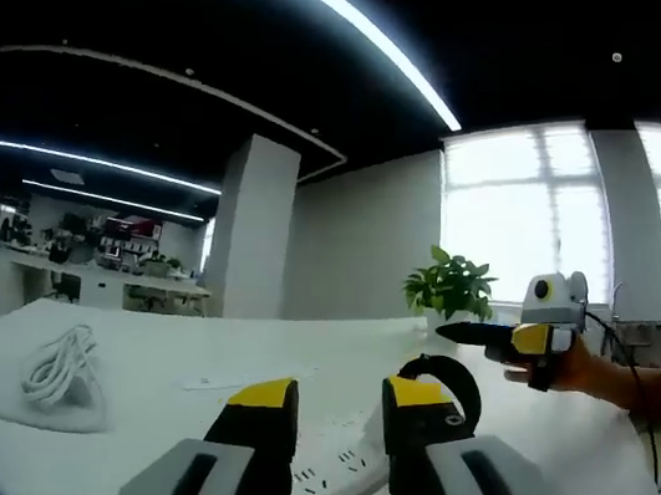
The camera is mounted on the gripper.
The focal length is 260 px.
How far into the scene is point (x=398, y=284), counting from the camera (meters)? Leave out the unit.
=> 2.690
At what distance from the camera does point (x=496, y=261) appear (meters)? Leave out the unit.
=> 2.012
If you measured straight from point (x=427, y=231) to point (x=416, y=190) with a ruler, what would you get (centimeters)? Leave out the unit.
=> 50.9
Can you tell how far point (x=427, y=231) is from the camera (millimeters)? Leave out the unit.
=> 2574
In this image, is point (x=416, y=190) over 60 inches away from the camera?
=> yes
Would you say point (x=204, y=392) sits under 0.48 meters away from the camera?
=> yes
